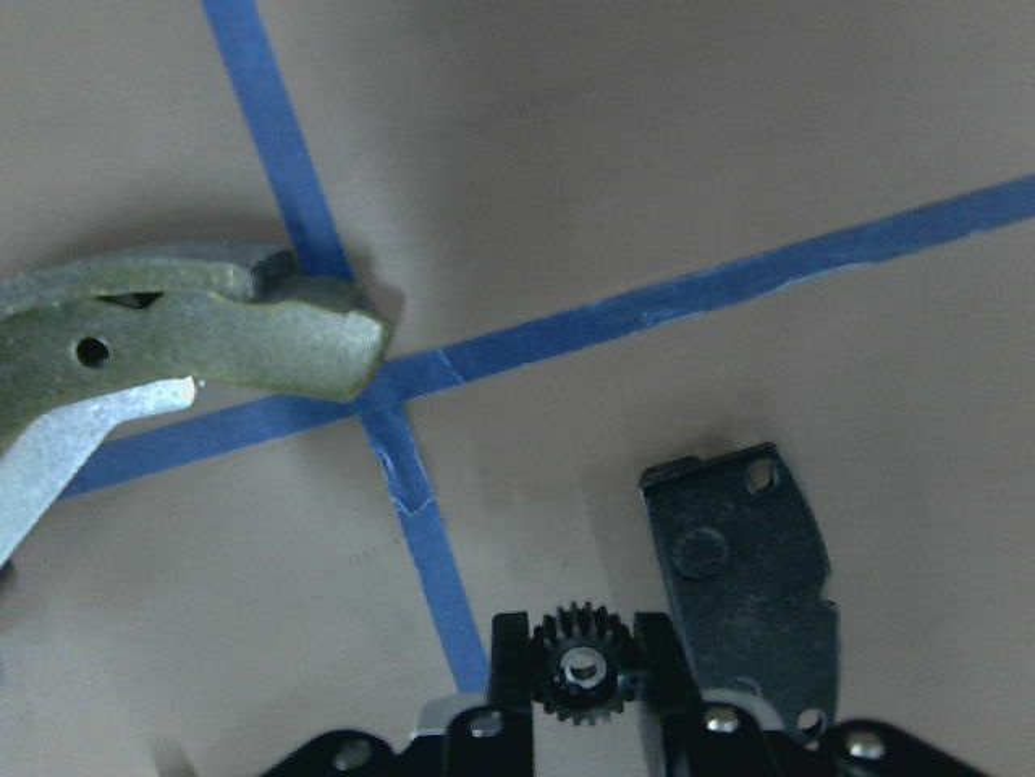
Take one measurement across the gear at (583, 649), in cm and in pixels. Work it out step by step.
True size ≈ 2.1 cm
Opposite edges: (583, 606), (583, 719)
Size in the image = 719 - 606 = 113 px
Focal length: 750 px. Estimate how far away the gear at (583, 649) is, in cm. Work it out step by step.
Distance from the camera = focal length × true size / size in the image = 750 × 2.1 / 113 = 13.9 cm
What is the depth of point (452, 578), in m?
0.19
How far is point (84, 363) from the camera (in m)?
0.15
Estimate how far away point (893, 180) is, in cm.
17.0
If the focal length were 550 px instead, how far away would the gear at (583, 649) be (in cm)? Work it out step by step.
Distance from the camera = focal length × true size / size in the image = 550 × 2.1 / 113 = 10.2 cm
